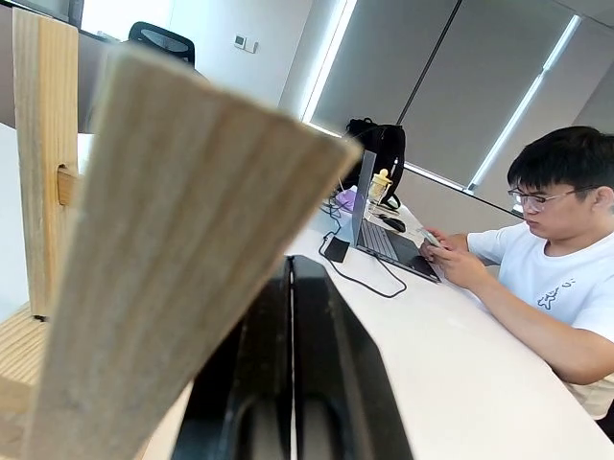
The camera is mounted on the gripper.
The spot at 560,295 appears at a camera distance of 66.9 centimetres.
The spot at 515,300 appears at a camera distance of 66.0 centimetres.
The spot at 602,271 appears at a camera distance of 62.5 centimetres.
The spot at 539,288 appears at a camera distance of 71.4 centimetres.
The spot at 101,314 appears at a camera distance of 6.0 centimetres.
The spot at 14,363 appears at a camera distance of 18.4 centimetres.
